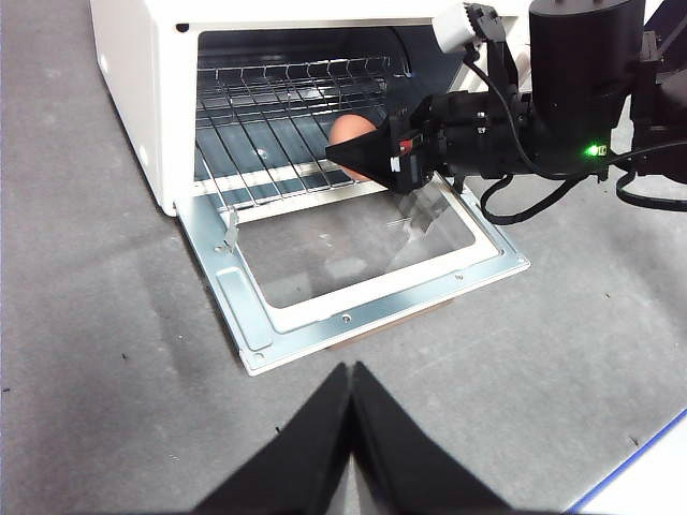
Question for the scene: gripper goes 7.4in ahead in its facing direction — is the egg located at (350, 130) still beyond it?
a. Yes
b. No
a

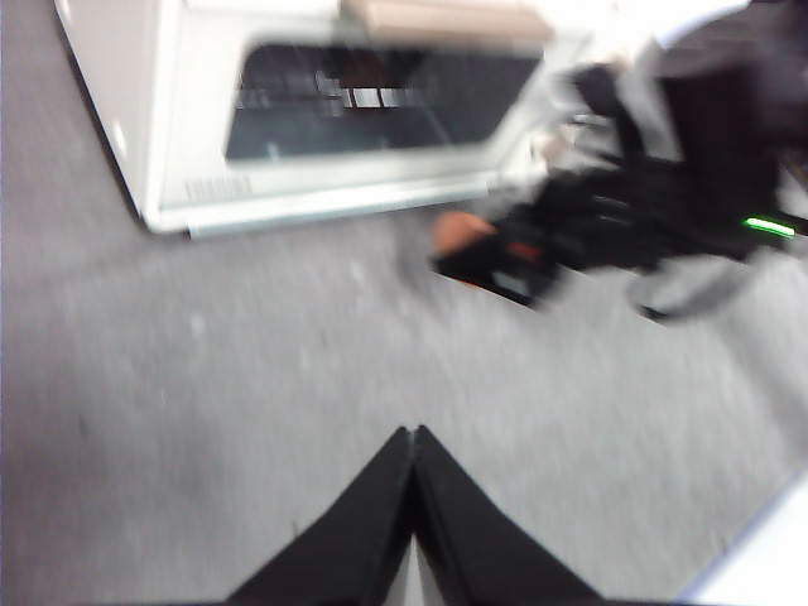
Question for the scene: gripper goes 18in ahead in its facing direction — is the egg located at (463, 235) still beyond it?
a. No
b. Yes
a

